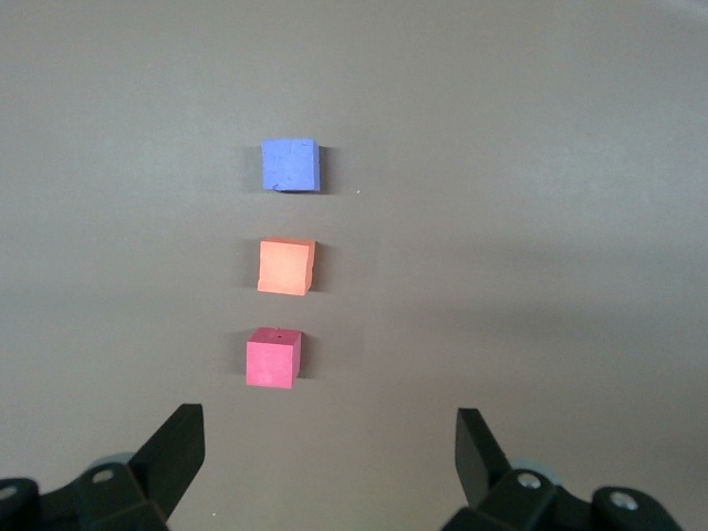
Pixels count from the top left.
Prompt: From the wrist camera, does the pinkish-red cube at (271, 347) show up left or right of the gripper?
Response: left

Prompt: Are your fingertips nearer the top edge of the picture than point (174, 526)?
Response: yes

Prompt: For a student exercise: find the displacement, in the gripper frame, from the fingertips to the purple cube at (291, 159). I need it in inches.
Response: 2.7 in left, 6.4 in up, 14.0 in forward

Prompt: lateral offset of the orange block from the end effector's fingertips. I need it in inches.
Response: 3.0 in left

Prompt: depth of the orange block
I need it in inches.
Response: approx. 20.5 in

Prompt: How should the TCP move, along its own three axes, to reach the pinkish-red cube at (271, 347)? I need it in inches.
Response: 3.9 in left, 2.7 in down, 14.7 in forward

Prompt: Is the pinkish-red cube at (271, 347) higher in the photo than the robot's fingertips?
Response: yes

